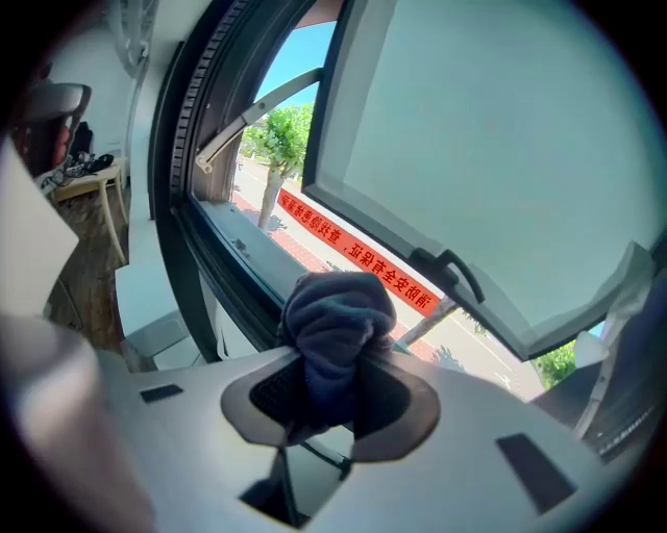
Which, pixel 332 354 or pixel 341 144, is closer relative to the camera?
pixel 332 354

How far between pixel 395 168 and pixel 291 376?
35.5 cm

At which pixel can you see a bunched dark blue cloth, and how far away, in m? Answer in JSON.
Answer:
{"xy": [337, 312], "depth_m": 0.087}

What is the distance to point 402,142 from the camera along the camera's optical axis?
0.770ft

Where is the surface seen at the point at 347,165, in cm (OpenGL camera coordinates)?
(3.1, 23.7, -32.7)

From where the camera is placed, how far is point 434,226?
0.940ft

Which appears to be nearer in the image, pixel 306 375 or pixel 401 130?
pixel 306 375

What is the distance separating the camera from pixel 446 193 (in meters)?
0.239

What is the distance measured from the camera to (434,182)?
243 mm

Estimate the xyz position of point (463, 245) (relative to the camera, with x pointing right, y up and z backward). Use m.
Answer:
(0.260, 0.045, -0.264)

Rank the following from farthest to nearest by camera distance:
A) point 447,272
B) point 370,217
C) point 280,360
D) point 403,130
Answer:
point 370,217, point 447,272, point 403,130, point 280,360

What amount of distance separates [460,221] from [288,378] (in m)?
0.351

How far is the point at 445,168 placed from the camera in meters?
0.217

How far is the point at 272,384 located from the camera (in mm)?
61

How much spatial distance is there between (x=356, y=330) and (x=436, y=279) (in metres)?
0.314

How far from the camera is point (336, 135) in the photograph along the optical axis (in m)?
0.296

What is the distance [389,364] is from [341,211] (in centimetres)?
35.4

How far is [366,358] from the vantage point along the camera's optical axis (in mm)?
79
